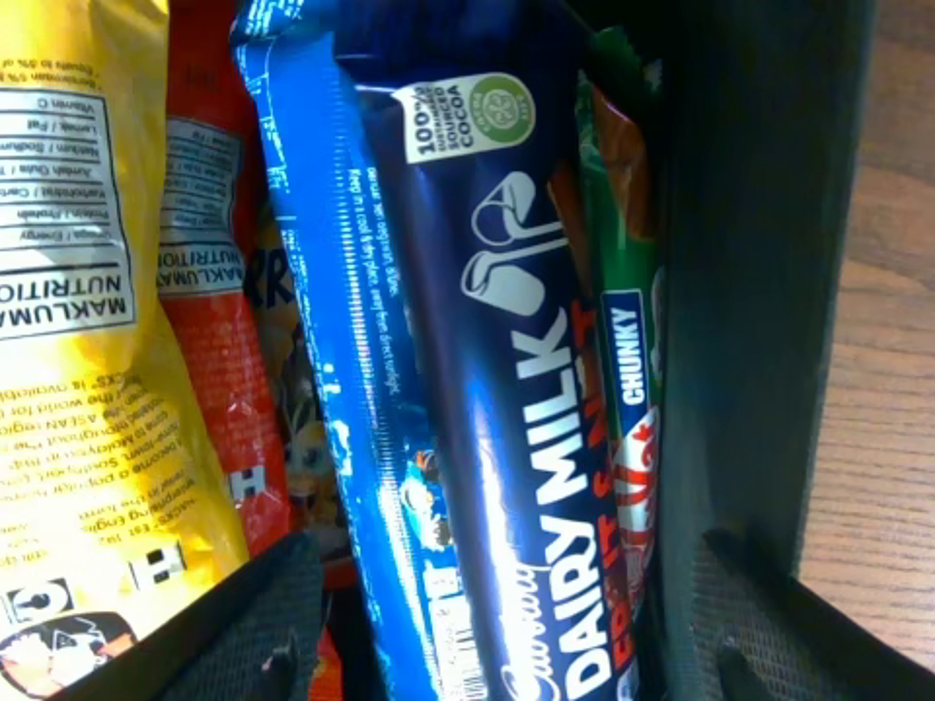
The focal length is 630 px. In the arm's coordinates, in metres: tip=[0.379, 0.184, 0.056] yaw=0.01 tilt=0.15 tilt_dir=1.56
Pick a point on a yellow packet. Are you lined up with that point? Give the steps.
Yellow packet: at (63, 532)
Going straight down, the gripper lands at: (499, 551)
Offset right in the picture ~ -0.058 m
Offset up in the picture ~ 0.014 m
Picture right, in the arm's axes = (cos(yaw), sin(yaw)) = (cos(0.01), sin(0.01)) = (1.000, 0.010)
Picture up, in the arm's axes = (-sin(yaw), cos(yaw)) = (-0.010, 1.000)
Move = offset right * picture right + offset up * picture up = -0.058 * (1.000, 0.010) + 0.014 * (-0.010, 1.000) = (-0.058, 0.013) m
Target = tip + move = (0.379, 0.184) + (-0.058, 0.013) = (0.321, 0.197) m
Distance to move = sqrt((-0.058)**2 + 0.013**2) = 0.059 m
Lined up (within 0.02 m)? 0.059 >= 0.02, so no
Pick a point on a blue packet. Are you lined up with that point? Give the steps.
Blue packet: at (322, 174)
Going straight down, the gripper lands at: (499, 551)
Offset right in the picture ~ -0.026 m
Offset up in the picture ~ 0.058 m
Picture right, in the arm's axes = (cos(yaw), sin(yaw)) = (cos(0.01), sin(0.01)) = (1.000, 0.010)
Picture up, in the arm's axes = (-sin(yaw), cos(yaw)) = (-0.010, 1.000)
Move = offset right * picture right + offset up * picture up = -0.026 * (1.000, 0.010) + 0.058 * (-0.010, 1.000) = (-0.027, 0.058) m
Target = tip + move = (0.379, 0.184) + (-0.027, 0.058) = (0.352, 0.242) m
Distance to move = sqrt((-0.027)**2 + 0.058**2) = 0.064 m
Lined up (within 0.02 m)? 0.064 >= 0.02, so no
